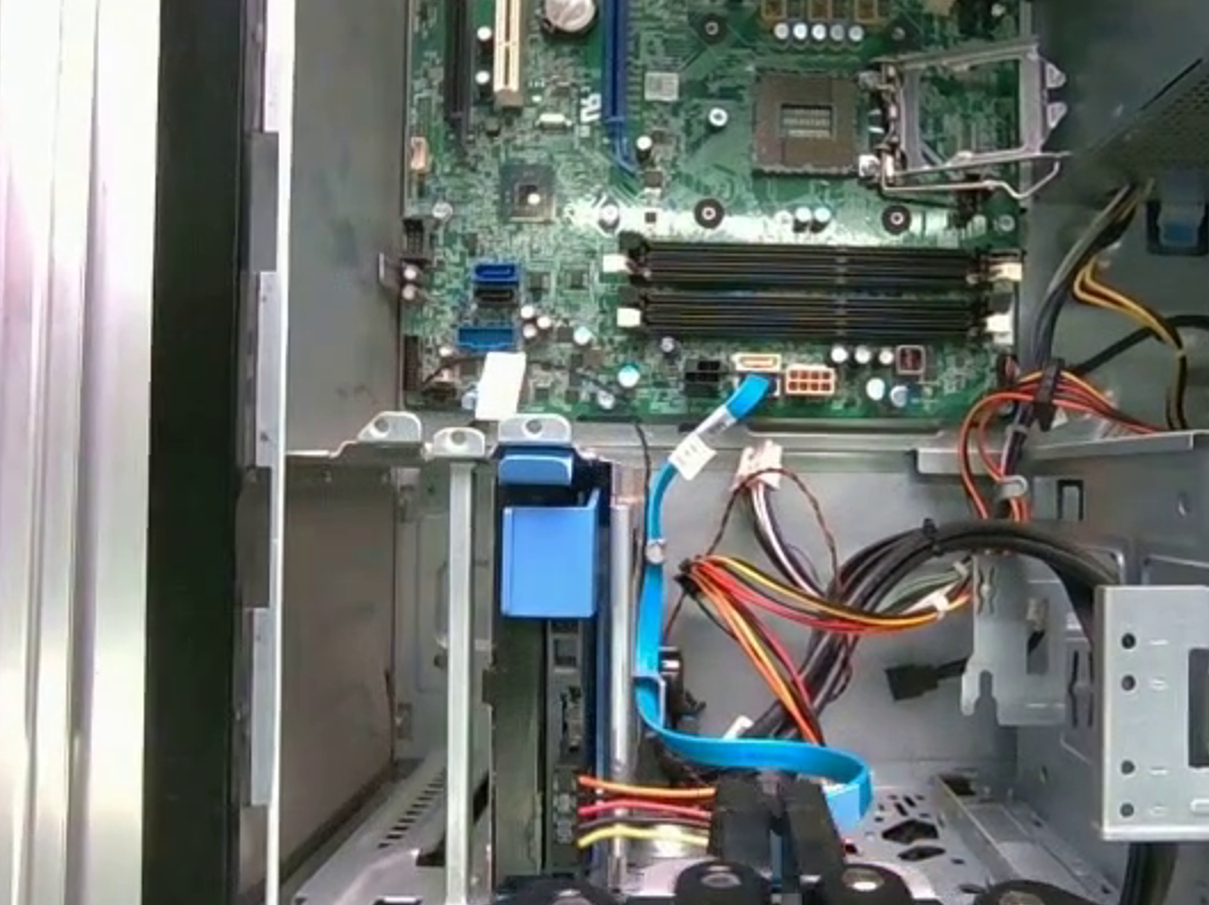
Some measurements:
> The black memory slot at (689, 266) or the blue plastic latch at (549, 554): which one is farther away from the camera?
The black memory slot.
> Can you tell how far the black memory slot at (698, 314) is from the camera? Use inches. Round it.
Roughly 14 in.
